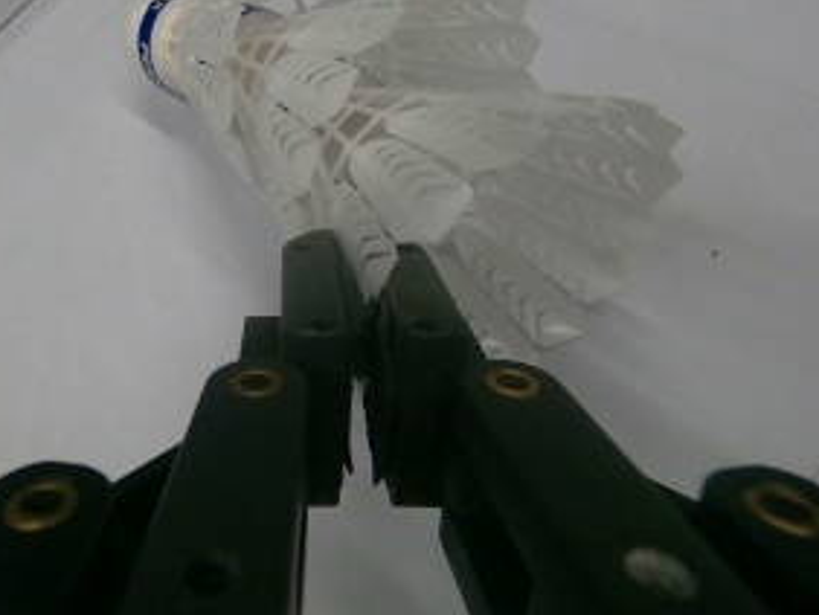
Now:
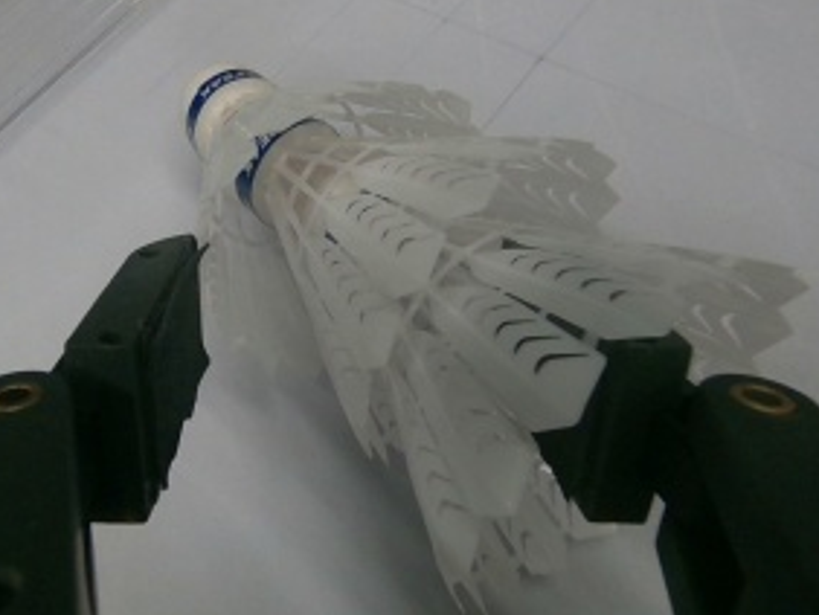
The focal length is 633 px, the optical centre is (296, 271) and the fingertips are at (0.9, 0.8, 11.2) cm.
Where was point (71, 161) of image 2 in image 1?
[24, 97]
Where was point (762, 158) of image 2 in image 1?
[659, 48]
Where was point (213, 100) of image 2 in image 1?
[159, 22]
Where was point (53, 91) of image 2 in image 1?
[8, 34]
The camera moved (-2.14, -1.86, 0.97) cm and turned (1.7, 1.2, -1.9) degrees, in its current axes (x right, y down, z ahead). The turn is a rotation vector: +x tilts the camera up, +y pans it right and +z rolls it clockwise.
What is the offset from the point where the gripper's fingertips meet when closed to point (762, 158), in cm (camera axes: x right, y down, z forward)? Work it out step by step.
Same point in image 1: (659, 48)
Lens distortion: small
Corrected for the turn = (659, 48) rotated by (-1.7, -1.2, 1.9) degrees = (645, 83)
Shift in x = 645 - 762 = -117 px
Pixels from centre = 645 - 296 = 349 px
Depth = (focal length * move right - pixels from centre * move ahead) / shift = (633 * (-2.14) - 349 * 0.97) / (-117) = (-1354.62 - 338.53) / (-117) = -1693.15 / (-117) = 14.5 cm
Right of the camera = (x - centre x) * depth / focal length = (762 - 296) * 14.5 / 633 = 10.7 cm
Down from the camera = (y - centre y) * depth / focal length = (158 - 271) * 14.5 / 633 = -2.6 cm
Offset = (right, down, depth) - fingertips = (10.7, -2.6, 14.5) - (0.9, 0.8, 11.2) = (9.8, -3.4, 3.3) cm
Would closing now pinch that exact spot? no
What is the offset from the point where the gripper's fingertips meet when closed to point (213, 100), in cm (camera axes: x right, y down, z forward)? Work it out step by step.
Same point in image 1: (159, 22)
Lens distortion: small
Corrected for the turn = (159, 22) rotated by (-1.7, -1.2, 1.9) degrees = (155, 38)
Shift in y = 38 - 100 = -62 px
Pixels from centre = 38 - 271 = -233 px
Depth = (focal length * move down - pixels from centre * move ahead) / shift = (633 * (-1.86) - (-233) * 0.97) / (-62) = (-1177.38 - (-226.01)) / (-62) = -951.37 / (-62) = 15.3 cm
Right of the camera = (x - centre x) * depth / focal length = (213 - 296) * 15.3 / 633 = -2.0 cm
Down from the camera = (y - centre y) * depth / focal length = (100 - 271) * 15.3 / 633 = -4.1 cm
Offset = (right, down, depth) - fingertips = (-2.0, -4.1, 15.3) - (0.9, 0.8, 11.2) = (-2.9, -4.9, 4.1) cm
Would closing now pinch that exact spot? no
